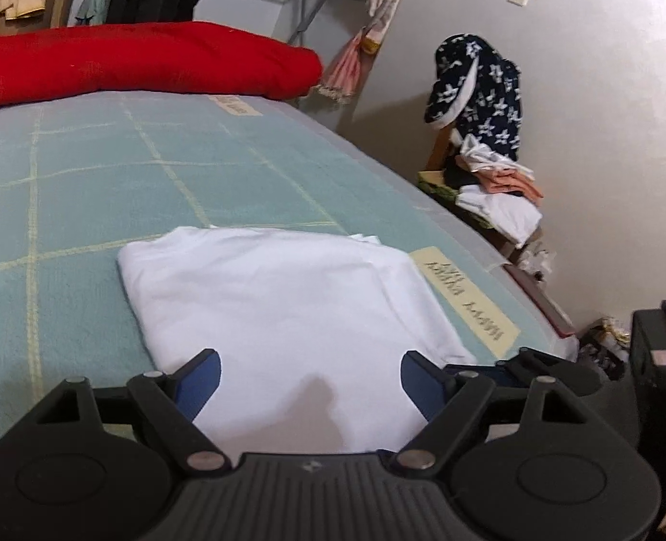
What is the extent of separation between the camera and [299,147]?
1.892 ft

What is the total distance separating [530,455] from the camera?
59mm

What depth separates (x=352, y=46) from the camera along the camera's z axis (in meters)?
1.718

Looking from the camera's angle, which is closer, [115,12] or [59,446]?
[59,446]

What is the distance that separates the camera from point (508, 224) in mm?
973

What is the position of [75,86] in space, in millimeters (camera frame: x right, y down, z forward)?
(-452, -332, 456)

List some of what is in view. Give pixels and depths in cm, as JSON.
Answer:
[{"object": "green checked bed cover", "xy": [52, 197], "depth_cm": 26.2}, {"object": "white garment", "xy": [276, 293], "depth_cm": 25.2}, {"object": "long red quilt roll", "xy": [113, 63], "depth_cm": 49.4}]

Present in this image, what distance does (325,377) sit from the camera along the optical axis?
0.216 m

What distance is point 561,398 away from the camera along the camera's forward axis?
7.7 cm

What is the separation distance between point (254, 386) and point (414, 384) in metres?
0.103

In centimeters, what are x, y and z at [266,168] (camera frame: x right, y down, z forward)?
(-8.8, -13.8, 46.6)

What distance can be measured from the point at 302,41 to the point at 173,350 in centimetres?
241.4

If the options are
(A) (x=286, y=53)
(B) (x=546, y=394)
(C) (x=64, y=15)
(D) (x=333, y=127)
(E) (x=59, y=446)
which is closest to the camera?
(E) (x=59, y=446)

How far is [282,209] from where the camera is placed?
39.3 centimetres

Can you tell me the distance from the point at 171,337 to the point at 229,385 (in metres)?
0.045

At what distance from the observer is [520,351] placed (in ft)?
0.795

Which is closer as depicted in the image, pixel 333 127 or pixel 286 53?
pixel 286 53

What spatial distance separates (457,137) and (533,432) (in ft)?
3.941
